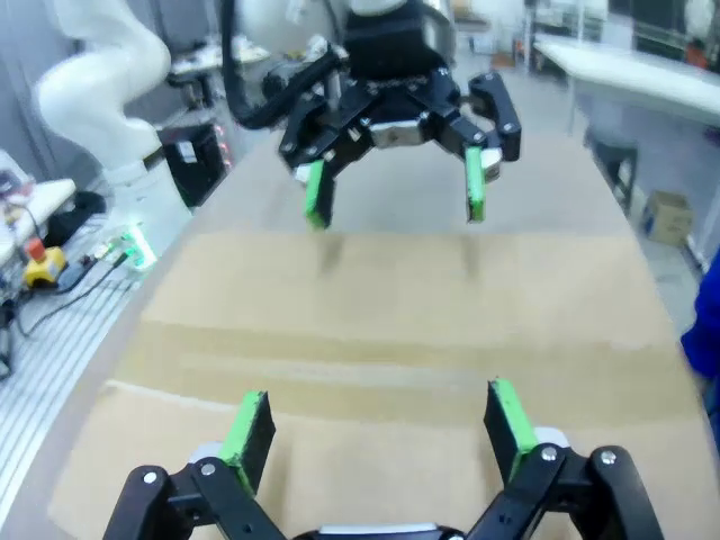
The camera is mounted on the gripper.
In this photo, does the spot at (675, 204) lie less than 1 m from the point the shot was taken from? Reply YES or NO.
NO.
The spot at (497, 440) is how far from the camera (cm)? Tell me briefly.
Seen from the camera, the spot at (497, 440) lies at a depth of 11.6 cm.
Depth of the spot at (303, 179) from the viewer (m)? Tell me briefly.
Measured from the camera, the spot at (303, 179) is 0.242 m away.
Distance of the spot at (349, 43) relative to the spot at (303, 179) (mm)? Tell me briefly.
A string stretched from the spot at (303, 179) to the spot at (349, 43) would measure 93 mm.
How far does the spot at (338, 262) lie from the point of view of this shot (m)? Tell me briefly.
The estimated depth of the spot at (338, 262) from the camera is 0.269 m.
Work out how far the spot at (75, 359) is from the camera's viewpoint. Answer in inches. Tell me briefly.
The spot at (75, 359) is at a depth of 20.6 in.
